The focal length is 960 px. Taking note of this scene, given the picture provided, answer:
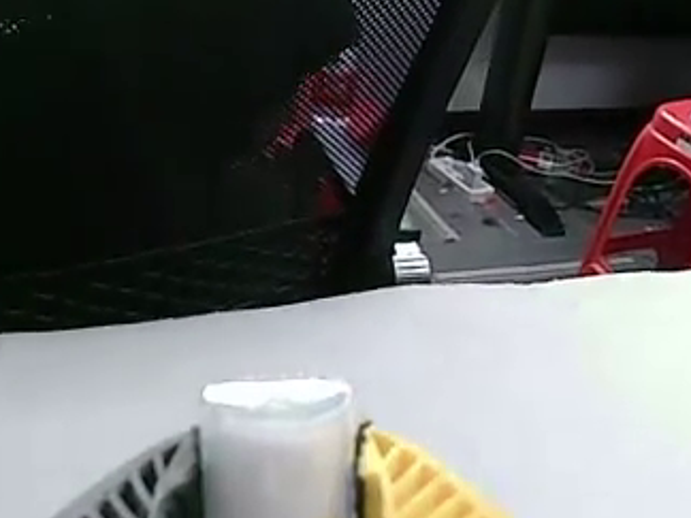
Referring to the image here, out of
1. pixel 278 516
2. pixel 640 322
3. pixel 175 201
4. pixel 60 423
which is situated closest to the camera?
pixel 278 516

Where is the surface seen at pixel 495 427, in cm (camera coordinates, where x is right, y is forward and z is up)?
(5.4, 34.9, -6.1)

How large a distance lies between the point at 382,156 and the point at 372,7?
0.09m

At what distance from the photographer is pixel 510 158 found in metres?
1.97

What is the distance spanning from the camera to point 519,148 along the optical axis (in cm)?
204.1

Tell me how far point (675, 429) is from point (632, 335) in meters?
0.06

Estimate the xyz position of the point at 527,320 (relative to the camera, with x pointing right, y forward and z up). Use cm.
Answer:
(7.6, 40.6, -2.6)

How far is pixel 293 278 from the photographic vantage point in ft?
1.89

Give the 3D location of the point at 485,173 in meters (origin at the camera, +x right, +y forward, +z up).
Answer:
(0.277, 1.922, 0.169)

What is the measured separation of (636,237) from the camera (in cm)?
151.1

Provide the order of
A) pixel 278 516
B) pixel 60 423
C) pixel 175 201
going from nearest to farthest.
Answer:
pixel 278 516
pixel 60 423
pixel 175 201

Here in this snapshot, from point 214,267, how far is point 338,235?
7.6 centimetres

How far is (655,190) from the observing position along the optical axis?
4.962ft

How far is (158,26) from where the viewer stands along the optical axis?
0.45 metres

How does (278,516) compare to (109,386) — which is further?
(109,386)

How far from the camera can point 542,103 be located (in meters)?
2.14

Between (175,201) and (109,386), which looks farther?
(175,201)

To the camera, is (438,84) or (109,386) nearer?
(109,386)

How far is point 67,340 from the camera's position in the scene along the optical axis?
1.181ft

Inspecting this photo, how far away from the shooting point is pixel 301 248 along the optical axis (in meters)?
0.57

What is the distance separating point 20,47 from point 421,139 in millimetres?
217

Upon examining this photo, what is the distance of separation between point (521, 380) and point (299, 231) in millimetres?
217

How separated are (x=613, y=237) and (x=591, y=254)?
50mm
